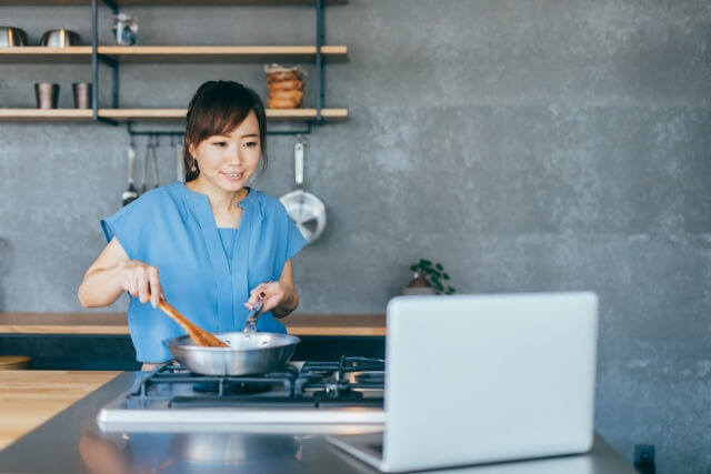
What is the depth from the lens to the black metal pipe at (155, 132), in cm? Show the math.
Opposite edges: (125, 127), (185, 132)
True size across the view ≈ 26.6 cm
Apparent size = √((185 − 125)² + (132 − 127)²) = 60 px
Focal length ≈ 740 px
Distance from the camera = focal length × true size / apparent size = 740 × 26.6 / 60 = 328.1 cm
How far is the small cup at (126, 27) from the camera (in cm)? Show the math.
Opposite edges: (124, 13), (124, 45)
True size across the view ≈ 13.5 cm
Apparent size = 45 − 13 = 32 px
Distance from the camera = focal length × true size / apparent size = 740 × 13.5 / 32 = 312.2 cm
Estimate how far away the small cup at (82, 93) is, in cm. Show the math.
Opposite edges: (82, 82), (82, 109)
True size across the view ≈ 11.4 cm
Apparent size = 109 − 82 = 27 px
Distance from the camera = focal length × true size / apparent size = 740 × 11.4 / 27 = 312.4 cm
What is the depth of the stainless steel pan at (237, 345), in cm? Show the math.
Opposite edges: (159, 306), (298, 343)
True size across the view ≈ 23.0 cm
Apparent size = √((298 − 159)² + (343 − 306)²) = 144 px
Distance from the camera = focal length × true size / apparent size = 740 × 23.0 / 144 = 118.2 cm
